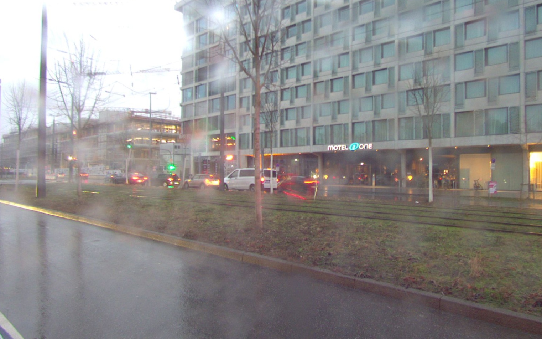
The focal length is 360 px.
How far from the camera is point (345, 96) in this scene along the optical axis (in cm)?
4266

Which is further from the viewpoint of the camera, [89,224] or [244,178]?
[244,178]

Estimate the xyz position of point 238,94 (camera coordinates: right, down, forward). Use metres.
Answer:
(-5.17, -11.52, 55.92)

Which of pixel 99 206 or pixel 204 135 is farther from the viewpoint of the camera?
pixel 204 135

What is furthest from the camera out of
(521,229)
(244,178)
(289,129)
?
(289,129)

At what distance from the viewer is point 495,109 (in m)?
32.1

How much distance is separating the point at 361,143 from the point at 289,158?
42.0 ft

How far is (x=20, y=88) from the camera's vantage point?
21.4m

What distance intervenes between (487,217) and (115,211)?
11.3 metres

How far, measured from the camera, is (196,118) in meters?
67.1

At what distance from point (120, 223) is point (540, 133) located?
111ft

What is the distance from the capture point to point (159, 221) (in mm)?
9312

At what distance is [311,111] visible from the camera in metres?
45.9

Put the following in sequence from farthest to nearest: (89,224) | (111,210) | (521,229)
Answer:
1. (111,210)
2. (89,224)
3. (521,229)

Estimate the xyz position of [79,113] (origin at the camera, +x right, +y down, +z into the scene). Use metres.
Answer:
(-7.66, -2.17, 14.47)

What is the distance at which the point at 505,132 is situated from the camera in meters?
31.4

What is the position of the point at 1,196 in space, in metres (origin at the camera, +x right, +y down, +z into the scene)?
(-14.73, 1.41, 20.02)

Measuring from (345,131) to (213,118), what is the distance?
29100mm

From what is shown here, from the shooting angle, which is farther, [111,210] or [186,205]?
[186,205]

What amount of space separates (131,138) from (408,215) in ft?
105

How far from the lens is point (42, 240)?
7707mm

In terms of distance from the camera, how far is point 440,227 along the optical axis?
7993 millimetres

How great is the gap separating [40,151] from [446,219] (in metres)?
18.2
